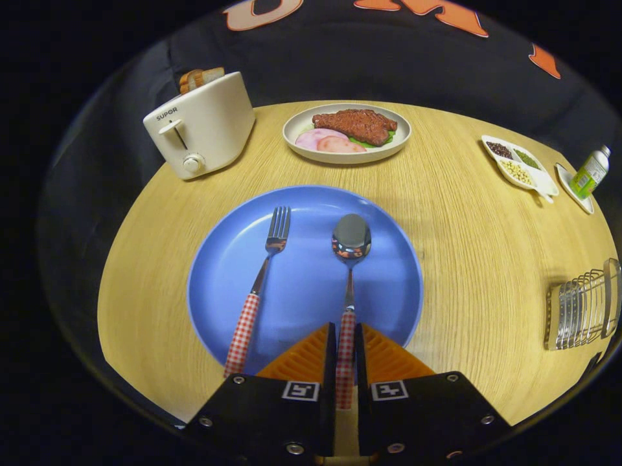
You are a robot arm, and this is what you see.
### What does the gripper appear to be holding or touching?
The spoon's checkered handle

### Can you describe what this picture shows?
A wide-angle view from a gripper shows a wooden table set with a blue plate, a fork and spoon, a white toaster, a dish of food, a divided dish, a small bottle and a wire rack.

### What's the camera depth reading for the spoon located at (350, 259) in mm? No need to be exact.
187 millimetres

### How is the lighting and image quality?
The table is brightly lit and fairly clear, with strong fisheye distortion and dark edges.

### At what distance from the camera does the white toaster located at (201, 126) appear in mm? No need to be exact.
229 millimetres

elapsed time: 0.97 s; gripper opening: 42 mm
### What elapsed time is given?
0.97 s

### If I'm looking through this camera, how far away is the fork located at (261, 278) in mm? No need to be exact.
187 millimetres

